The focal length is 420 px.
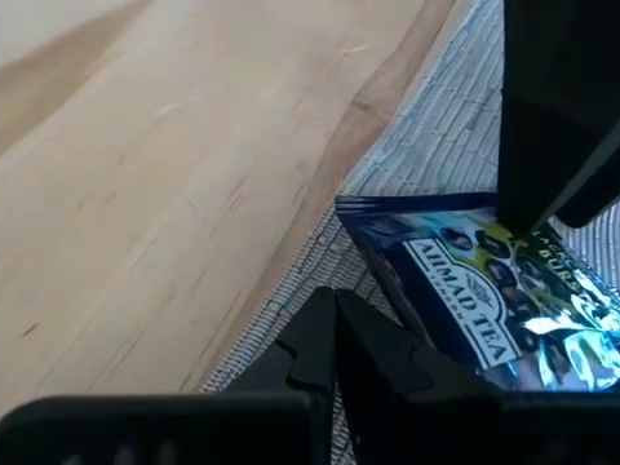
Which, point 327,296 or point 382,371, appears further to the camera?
point 327,296

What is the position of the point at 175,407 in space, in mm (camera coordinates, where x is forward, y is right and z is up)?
(34, -11, -15)

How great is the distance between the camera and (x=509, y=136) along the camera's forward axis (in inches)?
4.54

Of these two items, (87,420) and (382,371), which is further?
(382,371)

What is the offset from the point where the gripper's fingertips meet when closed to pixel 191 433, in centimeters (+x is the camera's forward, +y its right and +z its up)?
(-7.4, -1.8, 0.2)

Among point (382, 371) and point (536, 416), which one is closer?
point (536, 416)

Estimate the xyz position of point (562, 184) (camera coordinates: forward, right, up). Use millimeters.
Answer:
(117, 70, 13)

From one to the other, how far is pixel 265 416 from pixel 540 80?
0.106 meters

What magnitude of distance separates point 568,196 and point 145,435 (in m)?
0.129

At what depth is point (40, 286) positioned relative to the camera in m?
0.140

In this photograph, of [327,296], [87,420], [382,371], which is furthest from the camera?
[327,296]

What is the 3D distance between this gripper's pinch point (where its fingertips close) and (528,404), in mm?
75

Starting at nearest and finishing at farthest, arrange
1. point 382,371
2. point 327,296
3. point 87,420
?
1. point 87,420
2. point 382,371
3. point 327,296

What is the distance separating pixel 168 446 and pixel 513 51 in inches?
4.42

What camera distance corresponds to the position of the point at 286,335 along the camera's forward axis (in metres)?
0.078

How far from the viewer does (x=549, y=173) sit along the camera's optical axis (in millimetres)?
117

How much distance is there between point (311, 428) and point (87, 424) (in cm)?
1.9

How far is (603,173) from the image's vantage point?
126 millimetres

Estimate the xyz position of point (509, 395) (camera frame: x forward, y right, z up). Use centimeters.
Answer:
(3.6, 1.7, -1.4)

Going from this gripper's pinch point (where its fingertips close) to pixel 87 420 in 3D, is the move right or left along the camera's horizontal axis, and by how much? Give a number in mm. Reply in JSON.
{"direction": "left", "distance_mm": 26}

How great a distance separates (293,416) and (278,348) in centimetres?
3.8

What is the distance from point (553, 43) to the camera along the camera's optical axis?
0.098 m

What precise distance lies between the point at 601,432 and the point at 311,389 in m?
0.034

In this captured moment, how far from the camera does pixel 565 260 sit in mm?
129

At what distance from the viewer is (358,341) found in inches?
3.05

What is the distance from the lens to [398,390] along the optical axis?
59mm
